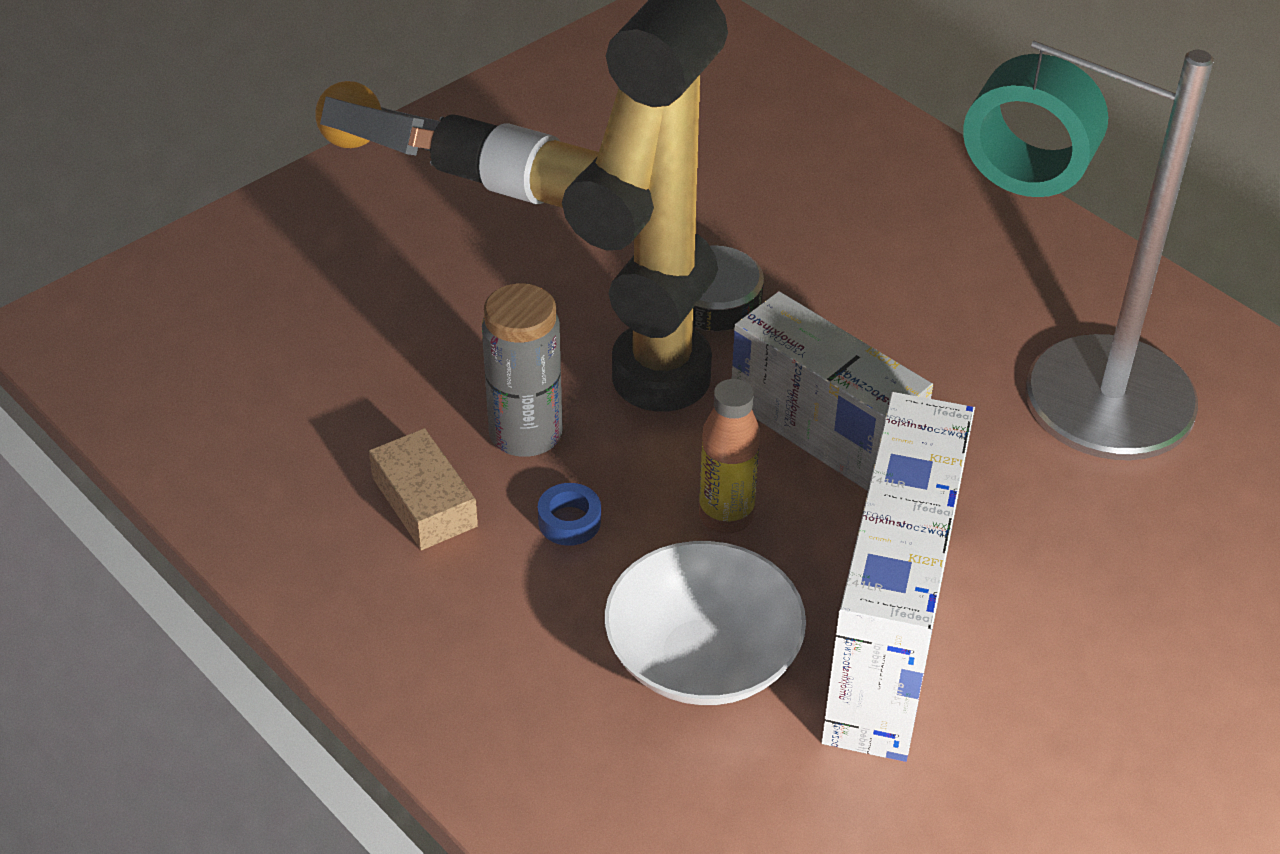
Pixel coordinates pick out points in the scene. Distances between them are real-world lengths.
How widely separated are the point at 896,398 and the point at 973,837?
324 mm

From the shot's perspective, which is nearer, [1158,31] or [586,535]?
[586,535]

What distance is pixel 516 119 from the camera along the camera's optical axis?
193.4 cm

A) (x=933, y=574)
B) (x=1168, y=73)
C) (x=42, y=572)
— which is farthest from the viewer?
(x=1168, y=73)

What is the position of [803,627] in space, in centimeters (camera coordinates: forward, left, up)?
(143.2, -12.1, -14.9)

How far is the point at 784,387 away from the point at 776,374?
13 millimetres

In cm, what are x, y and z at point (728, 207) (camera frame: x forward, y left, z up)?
(184.1, -8.4, 20.9)

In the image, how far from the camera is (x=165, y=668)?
1.11 meters

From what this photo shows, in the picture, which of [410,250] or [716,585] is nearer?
[716,585]

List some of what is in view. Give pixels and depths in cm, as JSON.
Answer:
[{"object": "box", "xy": [896, 577], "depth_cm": 132.2}]

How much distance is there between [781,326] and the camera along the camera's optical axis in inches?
62.59

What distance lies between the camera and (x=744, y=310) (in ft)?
5.60

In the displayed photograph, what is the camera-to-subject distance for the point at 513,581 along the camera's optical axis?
151.8 cm

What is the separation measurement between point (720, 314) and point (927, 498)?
0.38 metres

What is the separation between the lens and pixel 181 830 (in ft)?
4.27

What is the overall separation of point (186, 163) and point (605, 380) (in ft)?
5.51

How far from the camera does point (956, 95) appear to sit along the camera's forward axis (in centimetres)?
329.7

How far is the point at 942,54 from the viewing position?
3.38m
